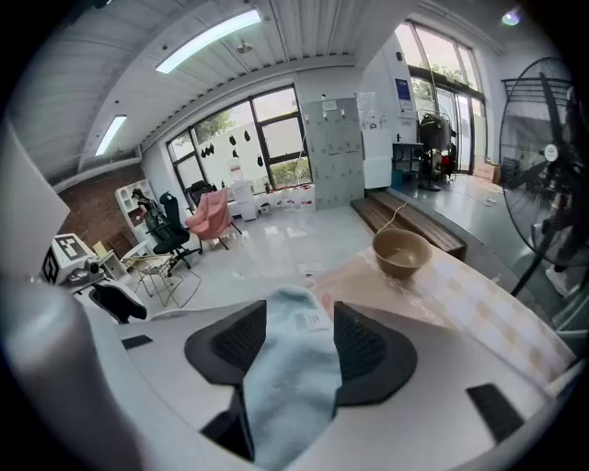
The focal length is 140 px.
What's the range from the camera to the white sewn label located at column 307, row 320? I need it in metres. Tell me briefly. About 0.19 metres.
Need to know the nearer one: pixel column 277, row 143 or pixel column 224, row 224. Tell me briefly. Pixel column 224, row 224.
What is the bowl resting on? A checked tablecloth
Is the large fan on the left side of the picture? No, the large fan is on the right side.
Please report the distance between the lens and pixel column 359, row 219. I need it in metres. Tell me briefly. 2.02 metres.
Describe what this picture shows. A gripper holds a light blue cloth near a bowl on a checked tablecloth, in a bright room with chairs, large windows and a big black fan.
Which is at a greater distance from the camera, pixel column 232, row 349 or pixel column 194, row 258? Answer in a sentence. The farther one is pixel column 194, row 258.
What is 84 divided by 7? 84 divided by 7 is 12.
